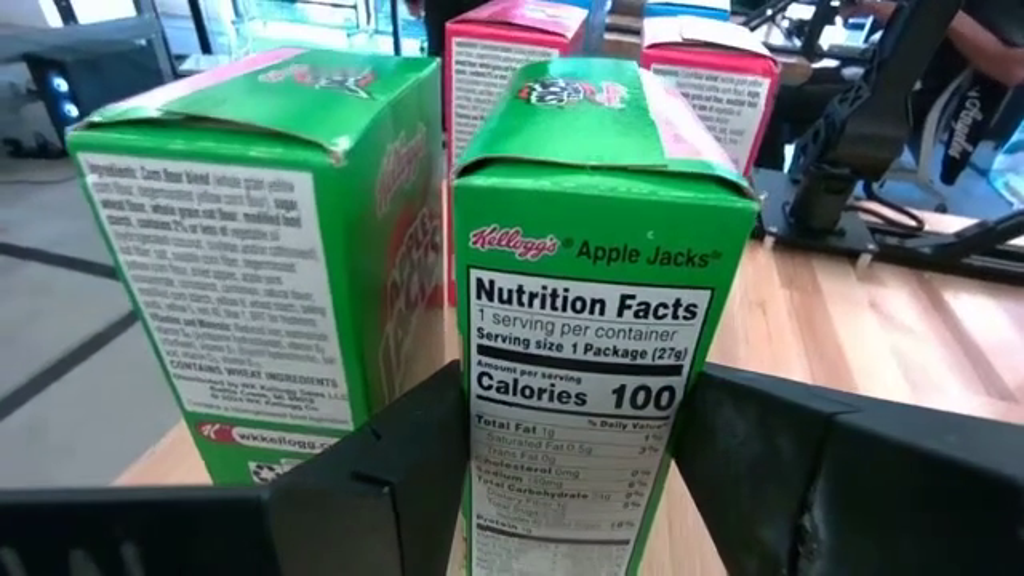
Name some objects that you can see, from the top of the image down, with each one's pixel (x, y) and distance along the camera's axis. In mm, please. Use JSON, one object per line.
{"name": "red cereal box", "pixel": [488, 44], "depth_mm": 176}
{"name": "red cereal box", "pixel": [728, 77], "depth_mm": 159}
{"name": "black computer tower", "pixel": [74, 80], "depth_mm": 2422}

